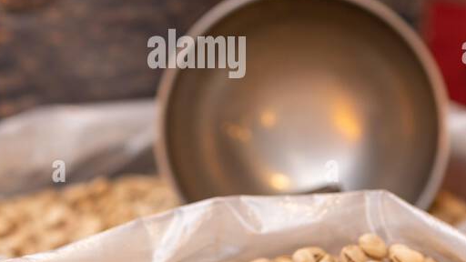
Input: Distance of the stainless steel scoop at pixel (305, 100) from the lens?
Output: approx. 1.31 m
